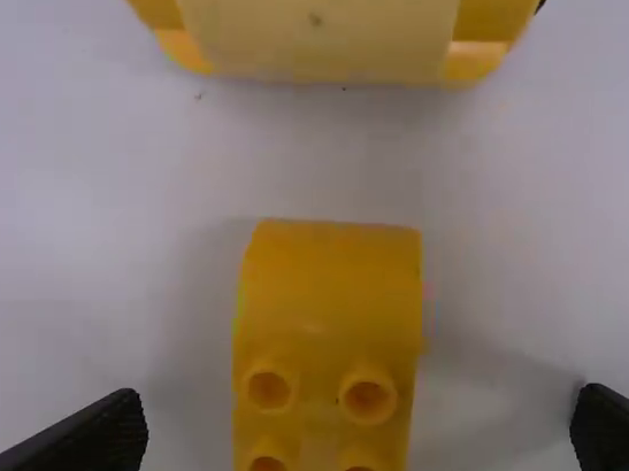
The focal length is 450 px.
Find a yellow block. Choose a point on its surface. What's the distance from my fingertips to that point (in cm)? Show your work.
Where the fingertips would meet: at (360, 411), depth ≈ 9.5 cm
Yellow block: at (329, 331), depth ≈ 7.1 cm
Forward = object depth - fingertip depth = 7.1 - 9.5 = -2.4 cm
Right of the fingertips ≈ -0.5 cm
Down from the fingertips ≈ -2.1 cm
Total distance = √(forward² + right² + down²) = √((-2.4)² + (-0.5)² + (-2.1)²) = 3.2 cm
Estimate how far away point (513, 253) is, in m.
0.089
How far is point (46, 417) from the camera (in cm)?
10.4
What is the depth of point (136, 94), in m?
0.085
